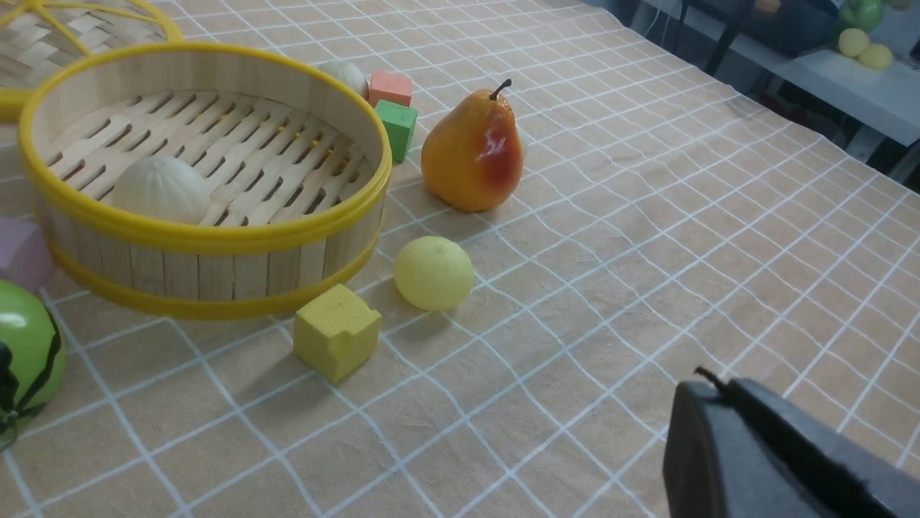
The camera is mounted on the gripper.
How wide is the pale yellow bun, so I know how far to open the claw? 56 mm
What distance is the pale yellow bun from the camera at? 422 mm
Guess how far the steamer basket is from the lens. 350 mm
